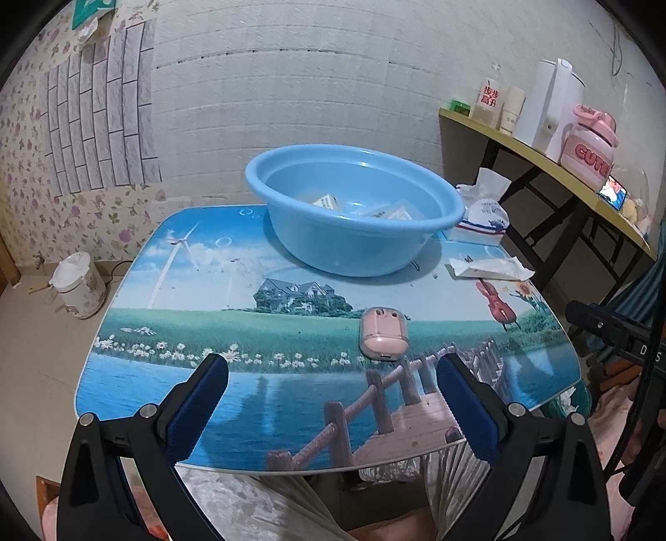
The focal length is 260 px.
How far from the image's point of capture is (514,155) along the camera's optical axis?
58.3 cm

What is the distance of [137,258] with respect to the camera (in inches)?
10.36

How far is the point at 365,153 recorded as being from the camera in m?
0.36

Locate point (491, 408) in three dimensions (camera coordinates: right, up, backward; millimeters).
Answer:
(52, -41, -64)

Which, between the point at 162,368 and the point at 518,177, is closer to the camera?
the point at 162,368

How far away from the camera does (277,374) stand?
0.614 ft

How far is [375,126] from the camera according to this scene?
2.147 feet

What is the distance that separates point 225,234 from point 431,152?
2.347ft

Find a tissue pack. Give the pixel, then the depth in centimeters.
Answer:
(483, 212), 37.3 centimeters

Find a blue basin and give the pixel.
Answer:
[354, 207]

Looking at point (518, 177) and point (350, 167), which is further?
point (518, 177)

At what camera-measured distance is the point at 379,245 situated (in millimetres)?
222

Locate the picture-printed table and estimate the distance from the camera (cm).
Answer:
[257,405], 16.5 cm

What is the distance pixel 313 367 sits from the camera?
19.5 centimetres

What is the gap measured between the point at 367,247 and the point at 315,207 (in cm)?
6.3

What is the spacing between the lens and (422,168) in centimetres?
33.0

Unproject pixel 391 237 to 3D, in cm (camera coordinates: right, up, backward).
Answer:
(5.1, 3.9, -21.6)

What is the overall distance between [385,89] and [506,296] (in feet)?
2.09

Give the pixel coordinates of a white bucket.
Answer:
(79, 283)

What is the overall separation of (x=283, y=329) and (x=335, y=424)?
9.4 cm

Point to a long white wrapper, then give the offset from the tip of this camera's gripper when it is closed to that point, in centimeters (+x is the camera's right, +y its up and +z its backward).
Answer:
(491, 266), offset (22.7, 5.7, -18.4)

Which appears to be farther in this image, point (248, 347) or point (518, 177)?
point (518, 177)

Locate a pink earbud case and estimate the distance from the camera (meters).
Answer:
(383, 333), 0.195 meters
